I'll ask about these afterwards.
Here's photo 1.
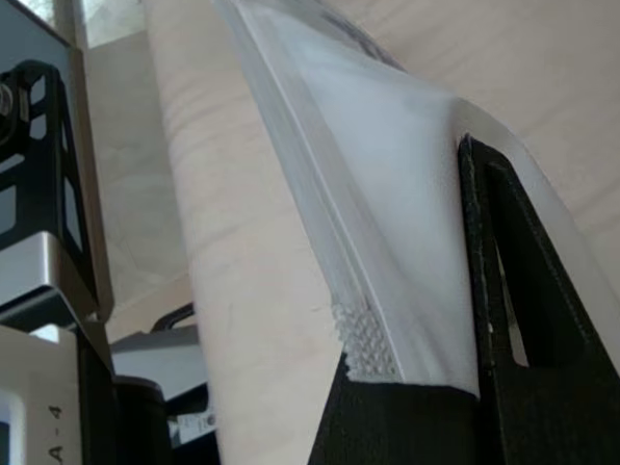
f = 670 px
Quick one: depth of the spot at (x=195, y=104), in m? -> 0.34
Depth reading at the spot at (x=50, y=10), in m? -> 1.85
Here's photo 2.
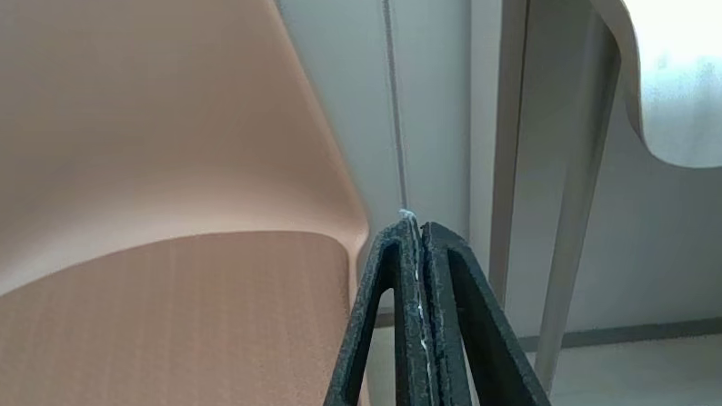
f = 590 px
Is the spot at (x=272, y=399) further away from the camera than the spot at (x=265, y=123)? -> nope
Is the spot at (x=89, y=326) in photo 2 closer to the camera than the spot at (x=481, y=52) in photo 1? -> nope
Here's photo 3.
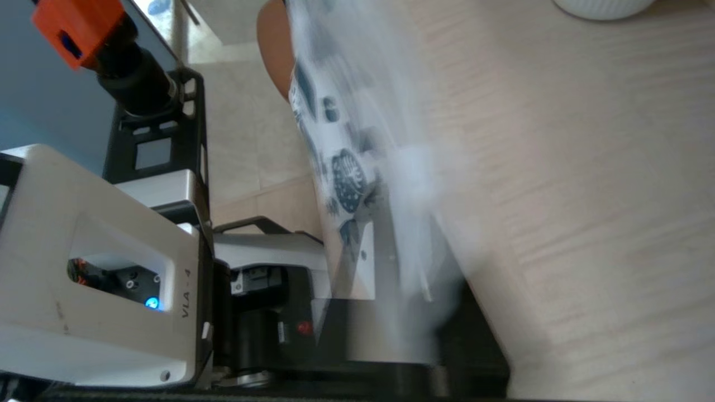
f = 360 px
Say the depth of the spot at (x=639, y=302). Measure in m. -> 0.21
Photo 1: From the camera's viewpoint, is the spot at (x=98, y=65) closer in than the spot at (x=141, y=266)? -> nope
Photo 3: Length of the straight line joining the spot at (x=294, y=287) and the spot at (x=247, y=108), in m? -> 0.94
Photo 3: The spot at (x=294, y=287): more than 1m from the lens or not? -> nope
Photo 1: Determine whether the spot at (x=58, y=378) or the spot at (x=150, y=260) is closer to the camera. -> spot at (x=58, y=378)
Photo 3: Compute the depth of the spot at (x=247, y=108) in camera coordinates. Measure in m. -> 1.49
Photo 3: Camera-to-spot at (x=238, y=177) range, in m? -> 1.33
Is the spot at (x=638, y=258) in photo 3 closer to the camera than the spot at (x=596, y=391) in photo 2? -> yep
